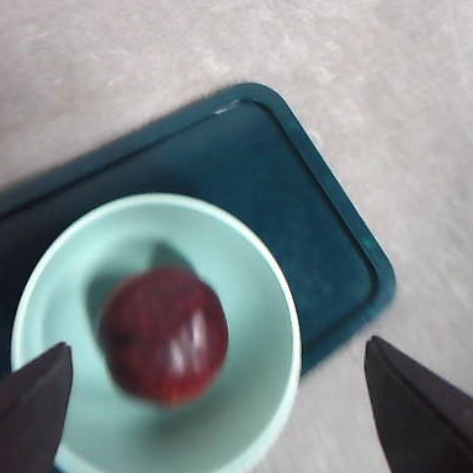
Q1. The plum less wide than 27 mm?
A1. no

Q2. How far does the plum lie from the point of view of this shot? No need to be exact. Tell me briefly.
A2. 237 mm or so.

